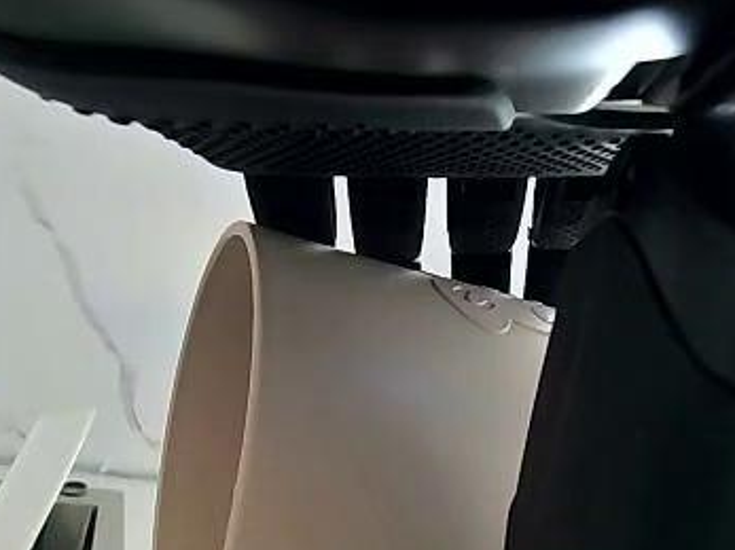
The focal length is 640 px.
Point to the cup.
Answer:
(333, 470)

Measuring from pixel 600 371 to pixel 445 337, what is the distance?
0.048m

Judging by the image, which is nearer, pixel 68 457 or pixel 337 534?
pixel 337 534

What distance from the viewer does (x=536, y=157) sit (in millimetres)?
94

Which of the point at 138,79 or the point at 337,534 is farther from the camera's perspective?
the point at 337,534

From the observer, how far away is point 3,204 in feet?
2.269

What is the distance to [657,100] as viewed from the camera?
2.40 inches

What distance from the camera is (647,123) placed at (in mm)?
68

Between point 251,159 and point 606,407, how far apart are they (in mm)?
61

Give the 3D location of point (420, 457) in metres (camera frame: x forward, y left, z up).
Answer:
(0.100, -0.009, -0.029)

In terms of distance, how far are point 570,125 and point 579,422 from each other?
0.120 ft

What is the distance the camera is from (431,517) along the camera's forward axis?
3.90 inches

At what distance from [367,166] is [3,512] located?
0.420m

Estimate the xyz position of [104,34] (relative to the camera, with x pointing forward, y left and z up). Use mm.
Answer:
(60, 23, 21)

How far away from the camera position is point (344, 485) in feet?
0.315

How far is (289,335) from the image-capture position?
10.0cm

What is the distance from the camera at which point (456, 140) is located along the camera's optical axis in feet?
0.286

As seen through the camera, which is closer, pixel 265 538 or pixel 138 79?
pixel 138 79
